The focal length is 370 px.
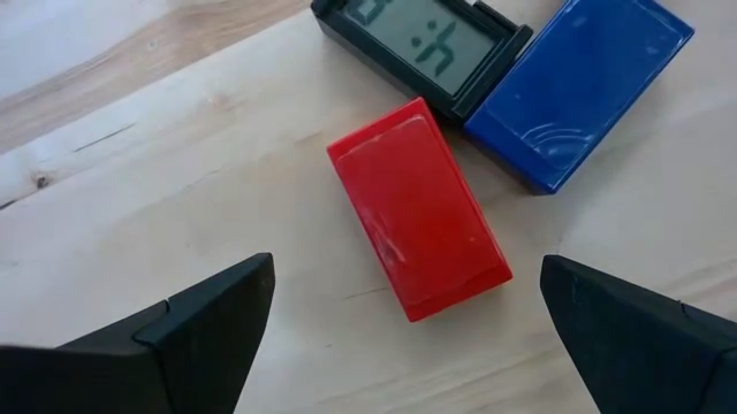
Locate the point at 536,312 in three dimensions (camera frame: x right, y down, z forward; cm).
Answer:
(5.4, 3.3, 12.0)

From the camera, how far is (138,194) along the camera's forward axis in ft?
0.454

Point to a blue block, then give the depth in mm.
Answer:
(576, 85), 105 mm

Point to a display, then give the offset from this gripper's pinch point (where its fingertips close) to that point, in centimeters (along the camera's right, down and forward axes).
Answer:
(432, 46), offset (0.9, -6.9, 0.5)

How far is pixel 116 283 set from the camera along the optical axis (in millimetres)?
139

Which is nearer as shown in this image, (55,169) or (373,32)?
(373,32)

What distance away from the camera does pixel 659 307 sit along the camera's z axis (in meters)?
0.071

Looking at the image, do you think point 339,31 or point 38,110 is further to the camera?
point 38,110

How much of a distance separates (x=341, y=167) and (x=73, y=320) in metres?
0.121

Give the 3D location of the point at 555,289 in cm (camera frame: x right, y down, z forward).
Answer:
(4.8, 2.1, 9.6)

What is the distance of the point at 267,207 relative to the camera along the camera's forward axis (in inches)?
5.20

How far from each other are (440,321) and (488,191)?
0.151ft

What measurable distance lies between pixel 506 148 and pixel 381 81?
4.9cm

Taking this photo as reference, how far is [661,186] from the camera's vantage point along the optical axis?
0.381 feet

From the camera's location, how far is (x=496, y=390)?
121 millimetres

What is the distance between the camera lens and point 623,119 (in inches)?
4.65

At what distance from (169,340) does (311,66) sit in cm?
10.2

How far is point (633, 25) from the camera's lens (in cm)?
10.3

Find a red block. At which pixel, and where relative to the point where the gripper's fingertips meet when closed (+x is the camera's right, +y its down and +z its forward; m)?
[420,224], offset (0.005, -0.015, 0.001)

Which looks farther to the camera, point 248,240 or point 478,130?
point 248,240
